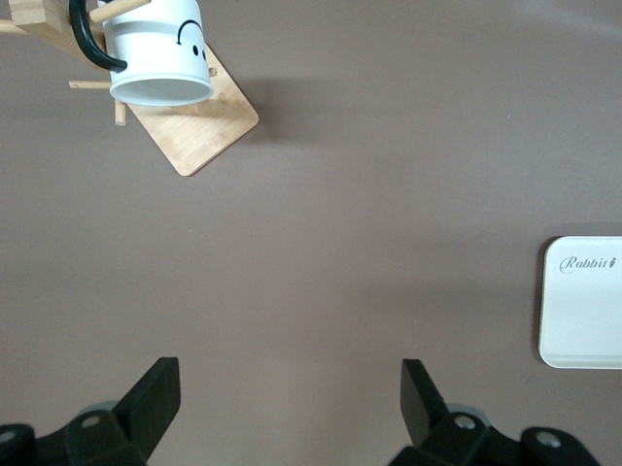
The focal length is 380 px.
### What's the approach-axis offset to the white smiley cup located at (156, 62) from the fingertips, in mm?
Around 176 millimeters

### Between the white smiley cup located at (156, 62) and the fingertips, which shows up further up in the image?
The white smiley cup located at (156, 62)

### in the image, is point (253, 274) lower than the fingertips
No

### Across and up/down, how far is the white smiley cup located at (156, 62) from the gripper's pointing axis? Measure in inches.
5 inches to the left and 8 inches up

